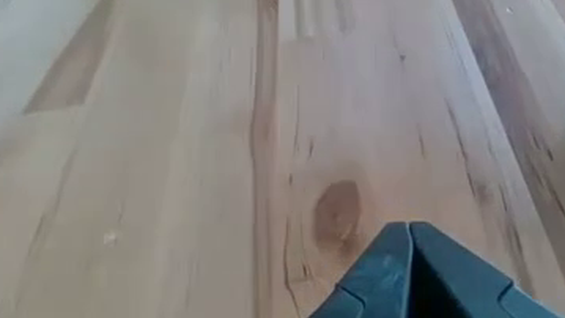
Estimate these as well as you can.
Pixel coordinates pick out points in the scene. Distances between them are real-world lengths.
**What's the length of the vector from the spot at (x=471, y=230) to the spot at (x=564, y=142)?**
Roughly 5.1 centimeters.

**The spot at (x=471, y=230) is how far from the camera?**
Close to 15.8 centimeters.

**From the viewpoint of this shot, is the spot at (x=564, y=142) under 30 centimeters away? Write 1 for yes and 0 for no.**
1

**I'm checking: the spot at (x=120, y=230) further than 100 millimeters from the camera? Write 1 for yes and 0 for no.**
1

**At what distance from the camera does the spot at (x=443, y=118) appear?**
It's 19.3 centimeters away.

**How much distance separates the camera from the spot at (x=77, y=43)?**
The depth is 29.7 centimeters.

